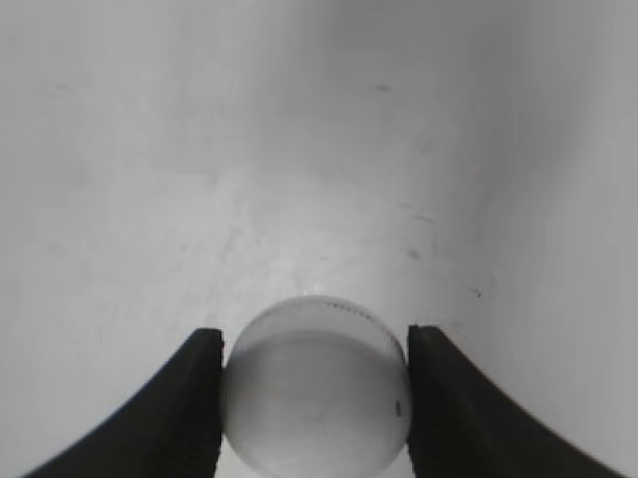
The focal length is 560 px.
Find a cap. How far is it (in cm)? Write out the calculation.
Position in the image: (315, 391)
Opposite edges: (223, 393), (409, 393)
Apparent size = 409 − 223 = 186 px
Actual size ≈ 3.7 cm
Depth = focal length × actual size / apparent size = 560 × 3.7 / 186 = 11.1 cm
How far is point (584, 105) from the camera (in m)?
0.197
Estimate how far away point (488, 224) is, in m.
0.210
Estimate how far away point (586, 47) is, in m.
0.191
